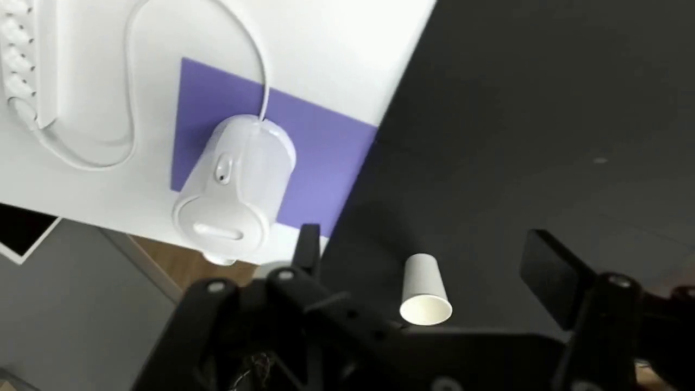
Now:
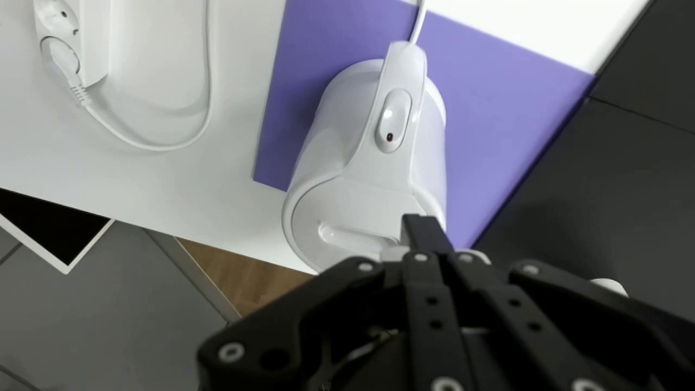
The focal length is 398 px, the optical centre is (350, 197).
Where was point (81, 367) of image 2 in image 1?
[36, 348]
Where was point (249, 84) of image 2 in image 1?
[161, 126]
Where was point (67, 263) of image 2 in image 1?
[21, 254]
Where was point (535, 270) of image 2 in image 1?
on the gripper
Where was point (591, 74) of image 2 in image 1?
[376, 126]
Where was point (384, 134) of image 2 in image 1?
[218, 176]
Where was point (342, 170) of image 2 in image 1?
[201, 193]
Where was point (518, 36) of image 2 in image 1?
[328, 104]
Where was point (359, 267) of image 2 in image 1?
on the gripper
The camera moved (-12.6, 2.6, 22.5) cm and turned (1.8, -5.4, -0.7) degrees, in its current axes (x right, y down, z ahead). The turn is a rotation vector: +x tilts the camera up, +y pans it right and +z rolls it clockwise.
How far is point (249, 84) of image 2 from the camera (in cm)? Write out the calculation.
Match in image 1: (161, 126)
Lens distortion: small
Corrected for the turn = (161, 126) rotated by (-1.8, 5.4, 0.7) degrees = (207, 139)
Disparity in y = 139 − 84 = 55 px
Pixels from centre = 139 − 197 = -58 px
Depth = (focal length × move down − pixels from centre × move ahead) / disparity = (398 × 2.6 − (-58) × 22.5) / 55 = (1034.8 − (-1305)) / 55 = 2339.8 / 55 = 42.5 cm
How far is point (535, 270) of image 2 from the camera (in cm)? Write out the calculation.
Match in image 1: it moves with the camera, so can't triangulate
Estimated depth ≈ 11.9 cm
